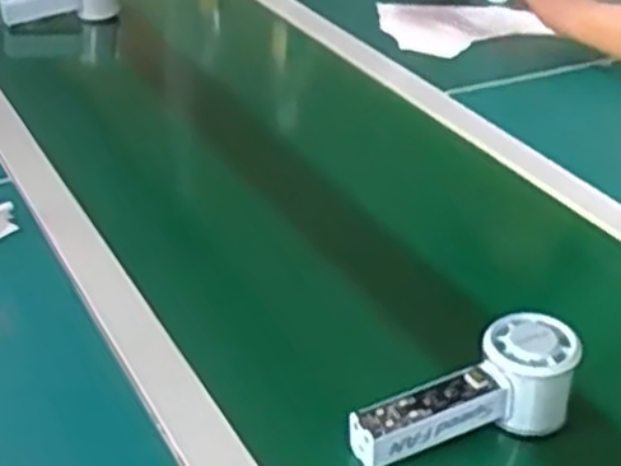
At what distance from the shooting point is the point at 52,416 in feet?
2.00

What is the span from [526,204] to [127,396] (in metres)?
0.96

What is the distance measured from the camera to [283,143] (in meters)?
1.73

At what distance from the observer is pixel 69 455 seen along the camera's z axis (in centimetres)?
58.6

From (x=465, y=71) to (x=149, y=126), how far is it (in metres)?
0.87

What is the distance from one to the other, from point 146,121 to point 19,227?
3.689ft

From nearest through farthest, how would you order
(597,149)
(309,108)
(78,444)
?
(78,444) → (597,149) → (309,108)

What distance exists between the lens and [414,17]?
127.7cm

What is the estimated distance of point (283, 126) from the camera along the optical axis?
66.15 inches

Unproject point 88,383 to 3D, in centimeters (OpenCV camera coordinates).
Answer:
(-14.6, 10.0, 62.7)

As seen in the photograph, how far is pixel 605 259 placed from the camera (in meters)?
1.39

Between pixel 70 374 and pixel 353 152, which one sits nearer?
pixel 70 374

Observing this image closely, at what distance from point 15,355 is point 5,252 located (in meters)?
0.14

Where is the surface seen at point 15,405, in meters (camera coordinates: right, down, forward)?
(-0.190, 0.111, 0.610)

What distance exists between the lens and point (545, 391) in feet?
2.00

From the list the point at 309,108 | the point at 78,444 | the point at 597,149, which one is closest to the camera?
the point at 78,444

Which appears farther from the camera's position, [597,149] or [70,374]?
[597,149]

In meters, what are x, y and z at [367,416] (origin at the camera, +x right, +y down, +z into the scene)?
(0.034, 0.111, 0.586)

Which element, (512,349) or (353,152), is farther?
(353,152)

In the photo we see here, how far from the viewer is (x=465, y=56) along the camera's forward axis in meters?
1.23

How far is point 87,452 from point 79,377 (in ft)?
0.20

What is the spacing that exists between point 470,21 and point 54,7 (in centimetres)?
52.9

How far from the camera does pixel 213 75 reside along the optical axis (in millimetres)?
1841
